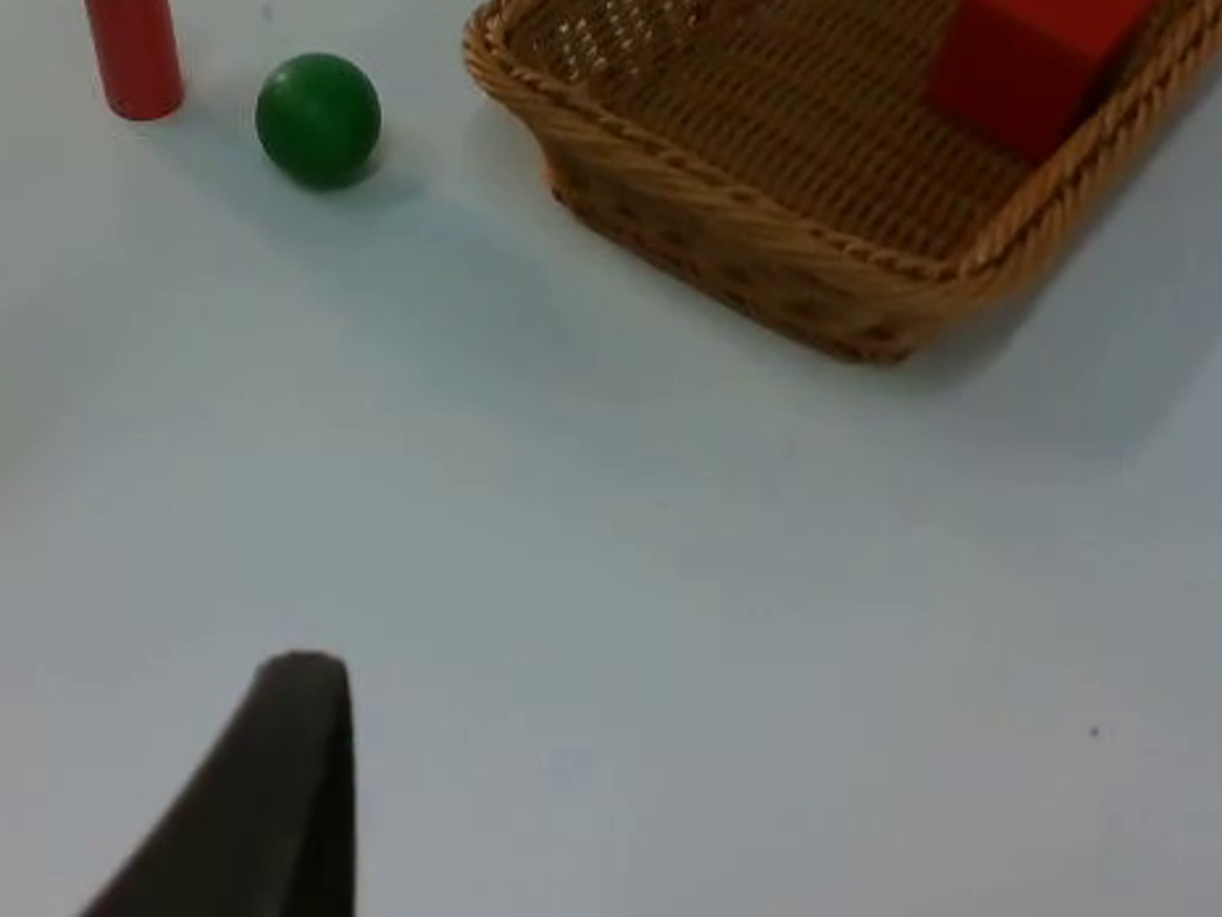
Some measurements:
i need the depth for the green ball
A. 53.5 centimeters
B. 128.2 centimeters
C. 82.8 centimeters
A.
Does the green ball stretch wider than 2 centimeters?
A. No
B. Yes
B.
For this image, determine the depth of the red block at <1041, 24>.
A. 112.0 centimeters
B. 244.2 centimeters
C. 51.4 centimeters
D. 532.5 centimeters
C.
